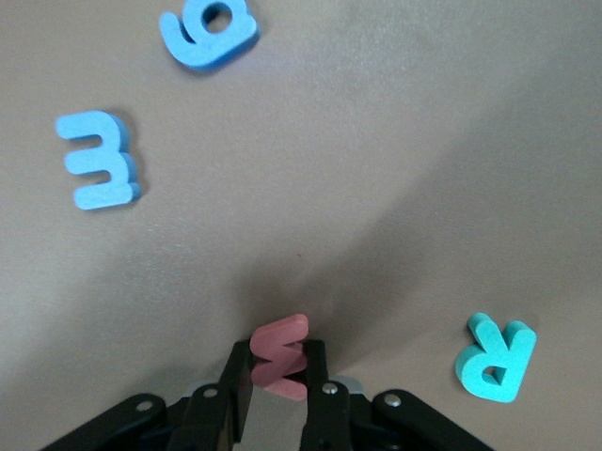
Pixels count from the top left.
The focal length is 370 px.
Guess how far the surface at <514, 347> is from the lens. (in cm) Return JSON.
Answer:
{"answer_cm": 14.9}
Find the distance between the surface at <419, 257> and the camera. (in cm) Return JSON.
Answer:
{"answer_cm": 15.1}
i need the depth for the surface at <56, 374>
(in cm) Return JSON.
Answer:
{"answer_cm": 16.3}
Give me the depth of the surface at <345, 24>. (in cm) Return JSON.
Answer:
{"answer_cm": 13.7}
